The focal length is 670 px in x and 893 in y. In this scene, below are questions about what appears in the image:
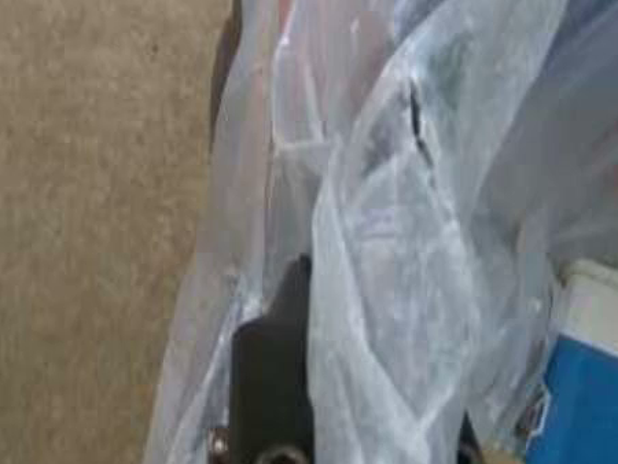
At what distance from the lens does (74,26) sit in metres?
0.530

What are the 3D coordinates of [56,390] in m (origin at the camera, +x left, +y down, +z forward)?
(0.154, 0.073, 0.398)

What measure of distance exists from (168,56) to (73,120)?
3.55 inches

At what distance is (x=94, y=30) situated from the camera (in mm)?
533

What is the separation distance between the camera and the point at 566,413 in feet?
0.754

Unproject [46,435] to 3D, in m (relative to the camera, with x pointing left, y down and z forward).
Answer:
(0.156, 0.091, 0.385)

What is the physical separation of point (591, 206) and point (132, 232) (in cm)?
31.5

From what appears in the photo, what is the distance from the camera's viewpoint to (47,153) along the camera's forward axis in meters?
0.470

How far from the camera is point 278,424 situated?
111mm

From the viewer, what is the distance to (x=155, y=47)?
1.778 feet

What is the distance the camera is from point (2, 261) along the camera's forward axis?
425 millimetres

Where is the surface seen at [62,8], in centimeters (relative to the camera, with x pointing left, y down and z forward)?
(19.5, -13.2, 53.4)

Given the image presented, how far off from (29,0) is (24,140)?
107mm

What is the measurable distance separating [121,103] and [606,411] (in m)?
0.388

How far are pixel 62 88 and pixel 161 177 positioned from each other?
0.092 m

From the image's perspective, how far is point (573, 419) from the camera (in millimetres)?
228

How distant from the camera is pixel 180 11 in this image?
0.570 m
